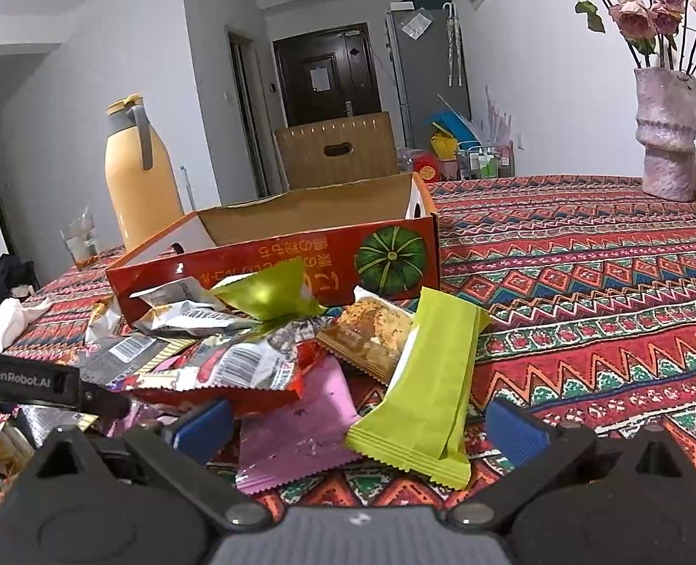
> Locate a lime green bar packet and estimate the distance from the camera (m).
(427, 396), 0.17 meters
